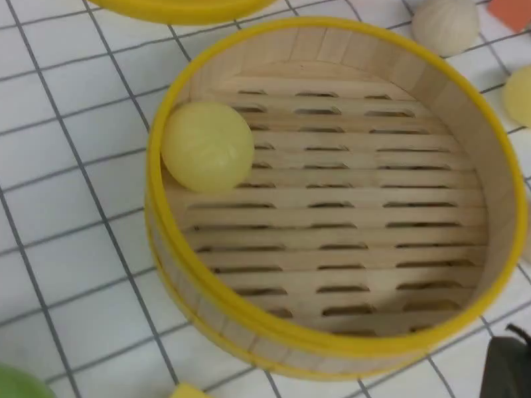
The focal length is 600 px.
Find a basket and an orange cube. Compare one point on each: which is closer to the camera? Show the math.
Basket: at (332, 265), depth: about 34.4 cm
Orange cube: at (515, 6), depth: about 48.8 cm
Depths: 34.4 < 48.8
Closer: basket
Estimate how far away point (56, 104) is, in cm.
38.3
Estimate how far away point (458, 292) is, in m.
0.34
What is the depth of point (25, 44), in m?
0.40
